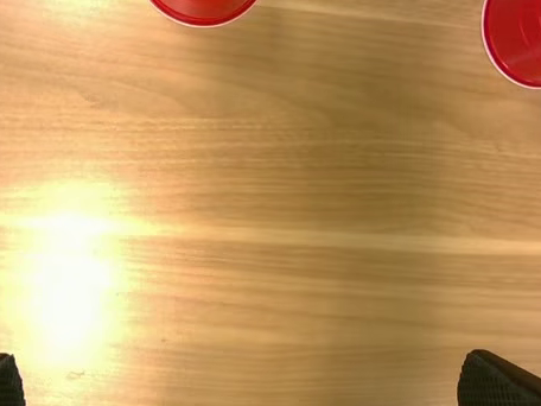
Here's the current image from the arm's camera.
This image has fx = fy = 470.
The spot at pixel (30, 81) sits 30cm from the camera.
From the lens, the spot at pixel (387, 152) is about 35cm away.
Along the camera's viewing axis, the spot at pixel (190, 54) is 32cm out.
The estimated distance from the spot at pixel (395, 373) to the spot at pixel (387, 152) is 17cm.
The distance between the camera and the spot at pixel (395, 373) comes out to 37cm.
